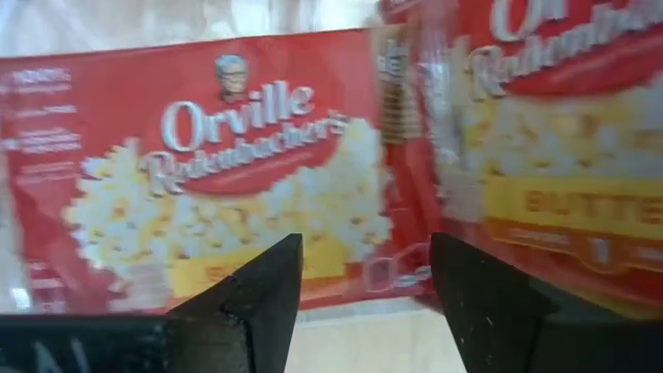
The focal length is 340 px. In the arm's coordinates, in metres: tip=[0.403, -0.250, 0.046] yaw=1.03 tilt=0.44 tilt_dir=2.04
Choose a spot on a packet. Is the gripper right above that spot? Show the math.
Packet: pixel (194, 149)
Where the gripper would land: (347, 237)
Gap right in the picture ~ -0.055 m
Gap up in the picture ~ 0.032 m
Picture right, in the arm's axes = (cos(yaw), sin(yaw)) = (cos(1.03), sin(1.03)) = (0.515, 0.857)
Picture up, in the arm's axes = (-sin(yaw), cos(yaw)) = (-0.857, 0.515)
Move = gap right * picture right + gap up * picture up = -0.055 * (0.515, 0.857) + 0.032 * (-0.857, 0.515) = (-0.056, -0.031) m
Goal = tip + move = (0.403, -0.250) + (-0.056, -0.031) = (0.347, -0.281) m
Distance to move = sqrt((-0.056)**2 + (-0.031)**2) = 0.064 m
Lined up (within 0.02 m)? 0.064 >= 0.02, so no
